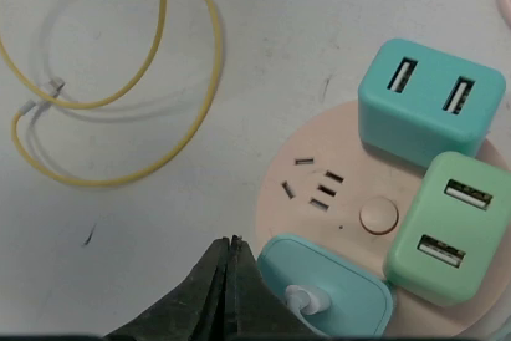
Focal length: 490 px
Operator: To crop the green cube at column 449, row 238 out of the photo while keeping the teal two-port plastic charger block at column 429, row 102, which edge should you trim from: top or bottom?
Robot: bottom
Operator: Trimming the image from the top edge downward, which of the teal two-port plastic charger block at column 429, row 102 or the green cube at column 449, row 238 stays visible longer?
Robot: the green cube
